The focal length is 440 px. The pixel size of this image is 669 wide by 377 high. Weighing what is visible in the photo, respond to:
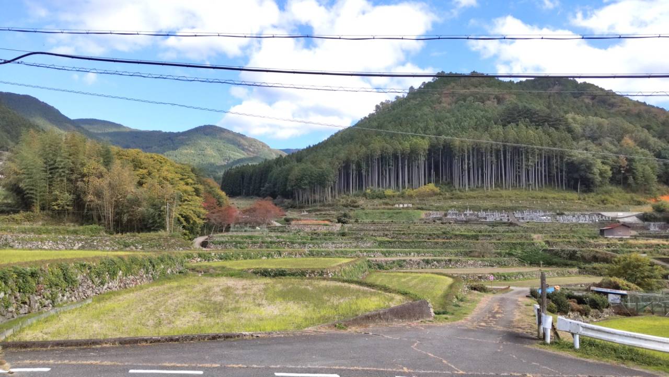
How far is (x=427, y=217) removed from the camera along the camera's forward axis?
231ft

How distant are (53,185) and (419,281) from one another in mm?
32659

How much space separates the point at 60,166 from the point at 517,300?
3796 cm

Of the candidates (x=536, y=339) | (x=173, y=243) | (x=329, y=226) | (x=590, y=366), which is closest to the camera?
(x=590, y=366)

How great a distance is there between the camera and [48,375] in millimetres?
7051

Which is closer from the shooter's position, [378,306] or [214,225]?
[378,306]

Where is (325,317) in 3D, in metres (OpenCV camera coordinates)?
(-0.28, 3.96, 13.64)

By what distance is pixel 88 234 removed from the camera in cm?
3512

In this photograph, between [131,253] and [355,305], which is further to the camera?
[131,253]

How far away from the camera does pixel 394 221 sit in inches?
2591

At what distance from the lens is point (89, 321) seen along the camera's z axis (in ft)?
39.9

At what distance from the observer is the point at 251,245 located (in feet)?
140

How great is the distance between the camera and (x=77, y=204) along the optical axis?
40812mm

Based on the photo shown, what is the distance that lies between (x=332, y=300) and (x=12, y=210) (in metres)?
36.6

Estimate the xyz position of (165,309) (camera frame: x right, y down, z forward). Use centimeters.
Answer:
(-557, 398, 1459)

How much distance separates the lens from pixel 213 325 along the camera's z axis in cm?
1229

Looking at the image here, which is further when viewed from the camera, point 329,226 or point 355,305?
point 329,226

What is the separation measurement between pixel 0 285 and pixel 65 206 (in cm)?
3067

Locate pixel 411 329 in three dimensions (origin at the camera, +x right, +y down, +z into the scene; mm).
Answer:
(2135, 3901, 12227)

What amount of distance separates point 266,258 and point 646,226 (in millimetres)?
59792

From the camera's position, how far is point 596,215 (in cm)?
6931

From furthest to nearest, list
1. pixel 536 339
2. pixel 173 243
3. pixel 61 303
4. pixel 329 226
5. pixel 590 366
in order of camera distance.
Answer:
pixel 329 226
pixel 173 243
pixel 61 303
pixel 536 339
pixel 590 366

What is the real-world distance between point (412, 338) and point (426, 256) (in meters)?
34.3
